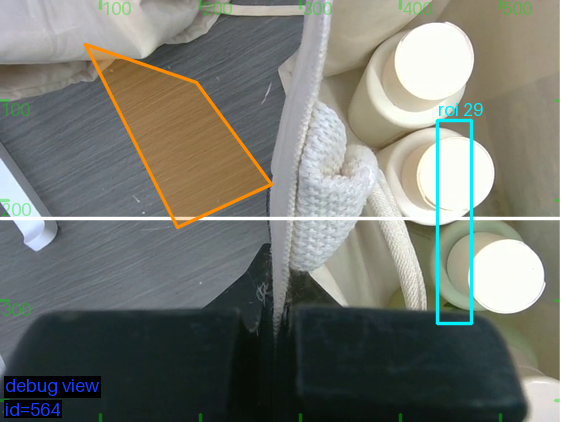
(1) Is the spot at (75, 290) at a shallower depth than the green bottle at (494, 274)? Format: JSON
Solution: {"value": false}
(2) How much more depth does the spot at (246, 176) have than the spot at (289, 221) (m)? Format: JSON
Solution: {"value_m": 0.283}
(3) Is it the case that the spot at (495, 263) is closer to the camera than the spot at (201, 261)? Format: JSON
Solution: {"value": true}
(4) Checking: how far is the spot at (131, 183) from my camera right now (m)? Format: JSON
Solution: {"value_m": 0.386}
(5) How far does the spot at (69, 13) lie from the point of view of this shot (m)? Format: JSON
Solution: {"value_m": 0.211}
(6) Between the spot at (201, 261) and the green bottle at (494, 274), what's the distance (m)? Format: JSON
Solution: {"value_m": 0.284}
